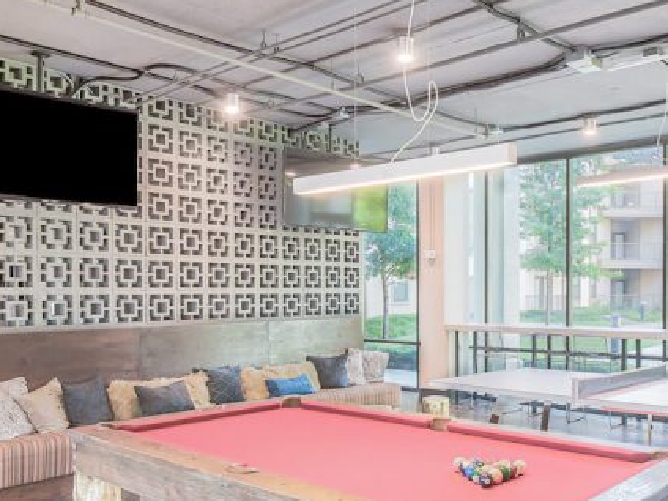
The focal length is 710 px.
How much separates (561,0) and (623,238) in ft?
15.1

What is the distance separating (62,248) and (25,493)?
6.69ft

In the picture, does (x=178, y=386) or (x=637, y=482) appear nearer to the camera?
(x=637, y=482)

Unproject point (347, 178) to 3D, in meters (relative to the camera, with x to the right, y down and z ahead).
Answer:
(0.09, -0.41, 4.22)

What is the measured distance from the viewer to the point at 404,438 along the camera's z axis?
337 centimetres

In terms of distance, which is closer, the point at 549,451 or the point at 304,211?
the point at 549,451

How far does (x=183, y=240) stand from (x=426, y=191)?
12.9 ft

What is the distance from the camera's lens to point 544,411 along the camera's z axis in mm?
6062

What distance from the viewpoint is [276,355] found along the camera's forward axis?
7483 mm

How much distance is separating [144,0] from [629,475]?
12.8ft

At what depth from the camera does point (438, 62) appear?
18.5ft

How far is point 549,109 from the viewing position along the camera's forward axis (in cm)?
705

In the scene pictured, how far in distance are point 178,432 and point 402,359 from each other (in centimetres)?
698

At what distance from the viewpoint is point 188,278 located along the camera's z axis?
22.7ft

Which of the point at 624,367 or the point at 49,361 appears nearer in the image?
the point at 49,361

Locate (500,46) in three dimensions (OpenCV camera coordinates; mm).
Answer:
(1165, -1396, 5002)

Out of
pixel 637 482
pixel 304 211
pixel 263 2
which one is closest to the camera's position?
pixel 637 482

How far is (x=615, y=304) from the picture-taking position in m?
8.43

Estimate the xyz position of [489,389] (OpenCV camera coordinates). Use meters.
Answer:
(1.25, 1.12, 5.49)

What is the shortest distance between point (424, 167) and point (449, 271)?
5.99m

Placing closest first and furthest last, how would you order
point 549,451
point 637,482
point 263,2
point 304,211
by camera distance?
point 637,482 < point 549,451 < point 263,2 < point 304,211

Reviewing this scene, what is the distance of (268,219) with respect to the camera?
7.65m

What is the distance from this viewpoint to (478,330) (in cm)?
868
